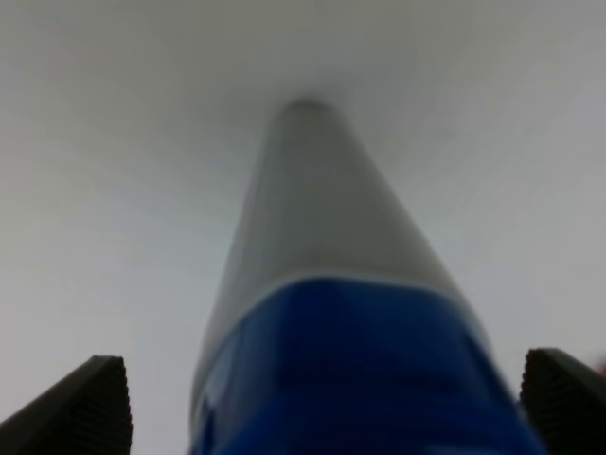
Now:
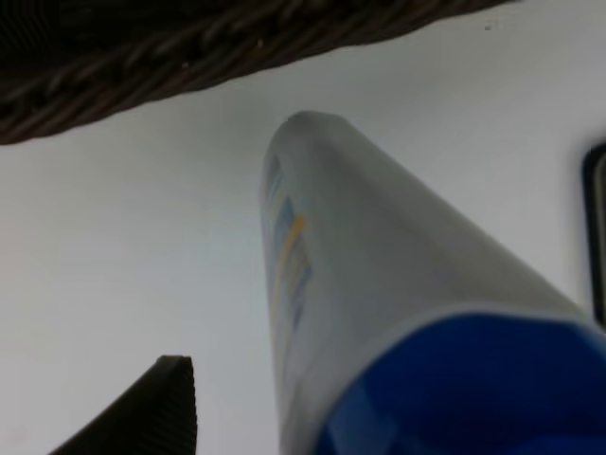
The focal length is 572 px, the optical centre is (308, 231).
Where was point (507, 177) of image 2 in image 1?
[556, 91]
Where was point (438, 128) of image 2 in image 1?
[469, 26]
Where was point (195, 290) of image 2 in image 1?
[163, 246]
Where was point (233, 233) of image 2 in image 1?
[206, 174]
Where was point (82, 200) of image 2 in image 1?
[9, 137]
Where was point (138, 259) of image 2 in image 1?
[88, 210]
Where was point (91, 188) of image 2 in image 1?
[18, 120]
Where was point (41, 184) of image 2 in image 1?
out of view
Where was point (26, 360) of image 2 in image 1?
out of view
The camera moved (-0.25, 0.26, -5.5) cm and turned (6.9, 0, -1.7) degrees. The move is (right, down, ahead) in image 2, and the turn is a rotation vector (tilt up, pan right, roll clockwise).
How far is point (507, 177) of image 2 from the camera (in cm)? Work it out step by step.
In image 1: (556, 91)
Lens distortion: small
Without the rotation = (556, 91) rotated by (-6.9, 0, 1.7) degrees = (554, 169)
Shift in x = 554 - 507 = 47 px
Pixels from centre = 554 - 308 = 246 px
Depth = (focal length * move right - pixels from centre * move ahead) / shift = (572 * (-0.25) - 246 * (-5.5)) / 47 = (-143 - (-1353)) / 47 = 1210 / 47 = 25.7 cm
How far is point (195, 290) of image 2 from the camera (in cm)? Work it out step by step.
In image 1: (163, 246)
Lens distortion: small
Without the rotation = (163, 246) rotated by (-6.9, 0, 1.7) degrees = (160, 311)
Shift in x = 160 - 195 = -35 px
Pixels from centre = 160 - 308 = -148 px
Depth = (focal length * move right - pixels from centre * move ahead) / shift = (572 * (-0.25) - (-148) * (-5.5)) / (-35) = (-143 - 814) / (-35) = -957 / (-35) = 27.3 cm
